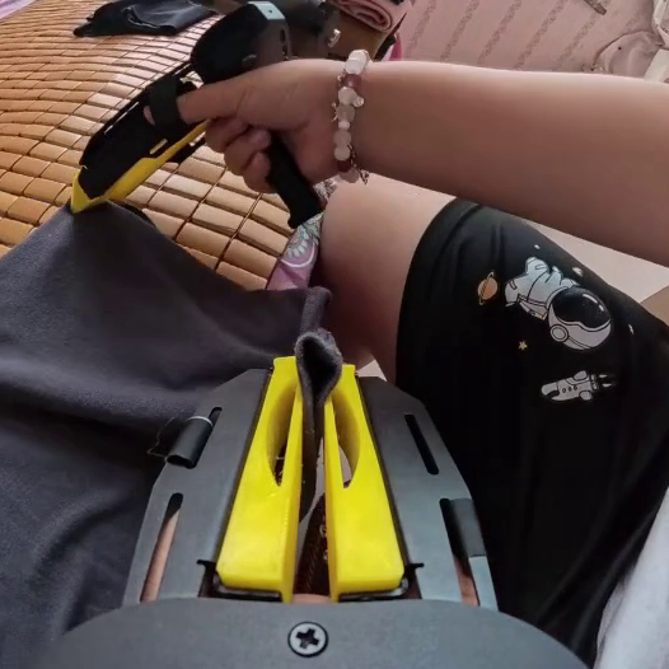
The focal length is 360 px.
In the real scene, the point at (411, 190) and the point at (174, 92) are separated by 0.172 meters, point to point.
The distance from the camera to the point at (235, 181) is 0.264 meters.
Measured from the camera, the farther of the point at (408, 422) and the point at (174, 92) is the point at (174, 92).
